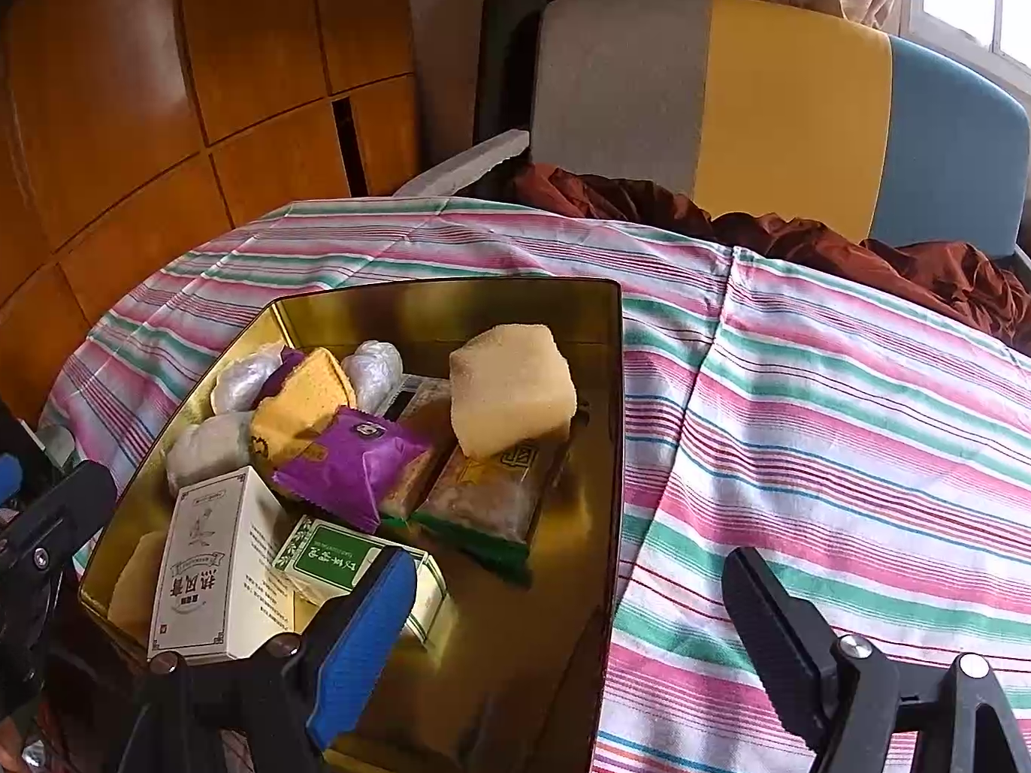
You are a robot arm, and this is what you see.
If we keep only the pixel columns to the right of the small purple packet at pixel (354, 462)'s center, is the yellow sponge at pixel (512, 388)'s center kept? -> Yes.
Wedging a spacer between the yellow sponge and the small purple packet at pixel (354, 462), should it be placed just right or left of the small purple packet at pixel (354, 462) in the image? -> Right.
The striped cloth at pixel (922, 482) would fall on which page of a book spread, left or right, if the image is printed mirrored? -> Left.
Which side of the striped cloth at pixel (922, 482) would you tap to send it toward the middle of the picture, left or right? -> Right.
